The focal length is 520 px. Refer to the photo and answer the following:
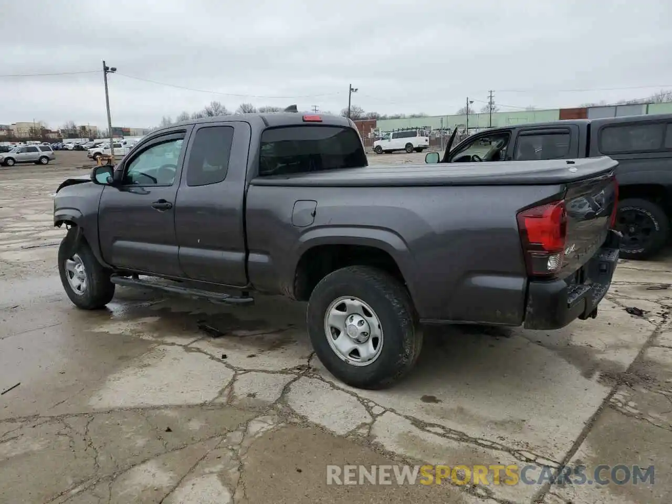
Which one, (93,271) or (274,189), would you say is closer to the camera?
(274,189)

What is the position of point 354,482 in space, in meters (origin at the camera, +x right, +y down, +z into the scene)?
(0.09, 1.17, 2.63)

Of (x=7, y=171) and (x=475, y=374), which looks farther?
(x=7, y=171)

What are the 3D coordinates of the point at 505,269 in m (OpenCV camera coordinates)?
(0.95, 0.10, 2.90)

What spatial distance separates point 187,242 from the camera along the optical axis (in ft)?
14.5

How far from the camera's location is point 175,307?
5.72m

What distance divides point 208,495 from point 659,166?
20.8 feet

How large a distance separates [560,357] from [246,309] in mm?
3086

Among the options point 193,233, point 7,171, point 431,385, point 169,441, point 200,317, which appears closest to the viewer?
point 169,441

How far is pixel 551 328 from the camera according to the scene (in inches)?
114

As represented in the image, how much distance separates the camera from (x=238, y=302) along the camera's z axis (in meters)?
4.16

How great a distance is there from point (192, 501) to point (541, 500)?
1.66 m

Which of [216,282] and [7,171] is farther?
[7,171]

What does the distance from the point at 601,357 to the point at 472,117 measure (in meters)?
68.1

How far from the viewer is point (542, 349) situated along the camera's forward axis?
417 cm

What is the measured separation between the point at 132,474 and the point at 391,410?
1.54 meters

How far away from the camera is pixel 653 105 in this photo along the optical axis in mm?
38938

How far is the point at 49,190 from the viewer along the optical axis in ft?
69.5

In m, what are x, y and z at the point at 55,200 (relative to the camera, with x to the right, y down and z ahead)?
(-3.11, -0.57, 5.77)

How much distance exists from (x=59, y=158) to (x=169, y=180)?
5451cm

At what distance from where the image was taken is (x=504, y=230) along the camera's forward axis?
2.85m

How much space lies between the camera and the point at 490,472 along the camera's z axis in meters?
2.66

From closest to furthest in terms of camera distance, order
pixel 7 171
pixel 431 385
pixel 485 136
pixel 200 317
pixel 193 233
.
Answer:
1. pixel 431 385
2. pixel 193 233
3. pixel 200 317
4. pixel 485 136
5. pixel 7 171
